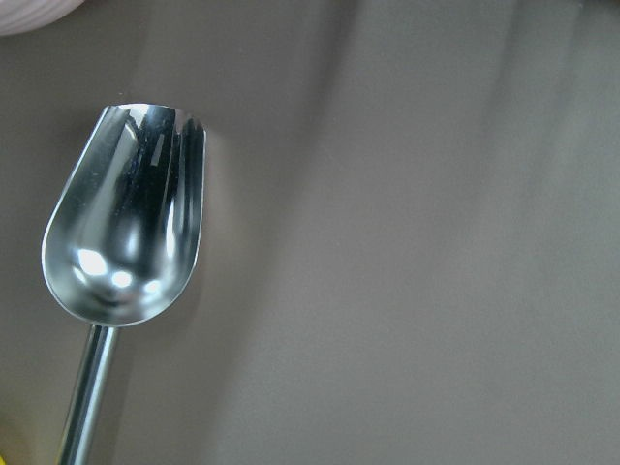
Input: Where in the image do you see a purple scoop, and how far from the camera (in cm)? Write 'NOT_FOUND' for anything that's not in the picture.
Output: NOT_FOUND
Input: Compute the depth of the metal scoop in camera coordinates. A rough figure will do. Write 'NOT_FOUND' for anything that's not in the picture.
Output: 29 cm or so.
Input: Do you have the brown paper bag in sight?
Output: no
